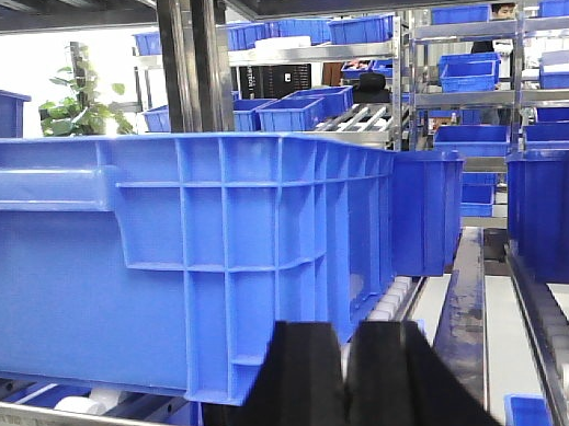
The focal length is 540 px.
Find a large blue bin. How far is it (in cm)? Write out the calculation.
Position in the image: (152, 255)
Edges: (194, 134), (194, 399)
Span in pixels = 399 - 134 = 265 px
Real span ≈ 16.7 cm
Distance from the camera = focal length · real span / span in pixels = 540 · 16.7 / 265 = 34.0 cm
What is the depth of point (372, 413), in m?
0.084
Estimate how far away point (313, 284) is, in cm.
36.7
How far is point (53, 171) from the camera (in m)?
0.339
